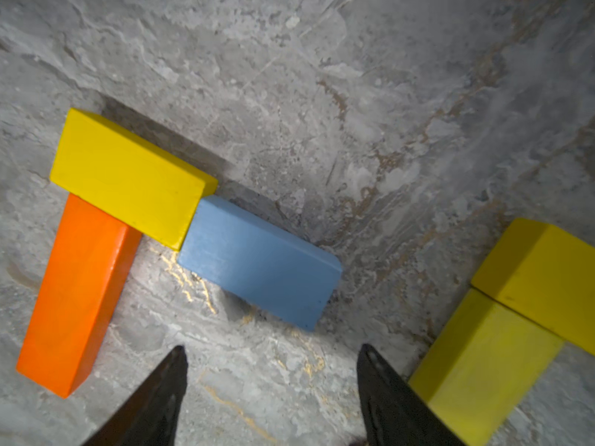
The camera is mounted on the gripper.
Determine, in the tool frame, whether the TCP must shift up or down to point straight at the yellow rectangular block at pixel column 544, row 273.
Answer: up
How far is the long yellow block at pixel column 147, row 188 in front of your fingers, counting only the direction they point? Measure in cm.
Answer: 2.9 cm
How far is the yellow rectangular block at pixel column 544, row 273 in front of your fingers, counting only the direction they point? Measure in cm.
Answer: 0.7 cm
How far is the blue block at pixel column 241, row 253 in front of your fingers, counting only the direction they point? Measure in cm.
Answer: 1.9 cm
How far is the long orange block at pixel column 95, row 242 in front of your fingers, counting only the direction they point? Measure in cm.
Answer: 2.7 cm
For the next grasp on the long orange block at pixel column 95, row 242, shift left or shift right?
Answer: left
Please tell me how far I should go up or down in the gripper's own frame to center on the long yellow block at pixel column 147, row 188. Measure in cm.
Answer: up 5.4 cm
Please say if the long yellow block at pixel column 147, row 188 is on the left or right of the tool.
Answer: left
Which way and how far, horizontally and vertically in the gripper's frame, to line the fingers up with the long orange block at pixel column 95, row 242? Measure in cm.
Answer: left 7.6 cm, up 3.2 cm
